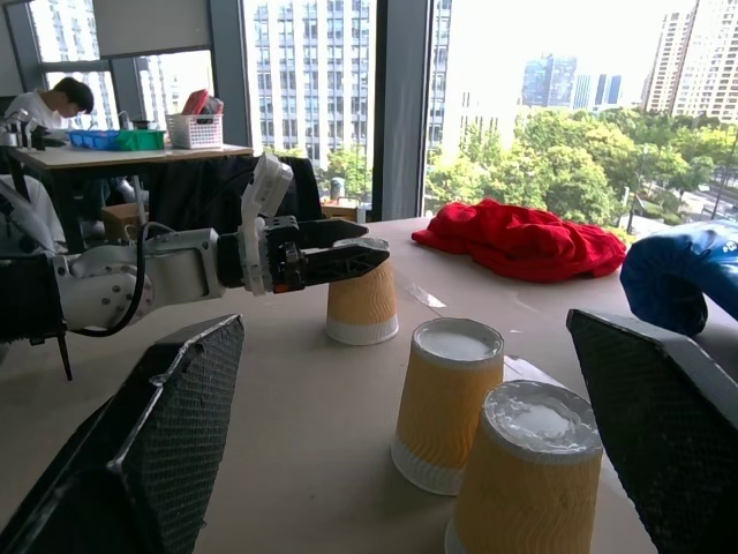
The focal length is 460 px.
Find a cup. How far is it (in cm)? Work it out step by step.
Location: (454, 366)
Opposite edges: (431, 492), (464, 320)
Span in pixels = sqrt((464 - 431)^2 + (492 - 320)^2) = 175 px
True span ≈ 10.2 cm
Distance = focal length * true span / span in pixels = 460 * 10.2 / 175 = 26.8 cm
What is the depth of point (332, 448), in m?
0.295
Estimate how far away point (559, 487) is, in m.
0.185
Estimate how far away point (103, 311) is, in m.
0.337
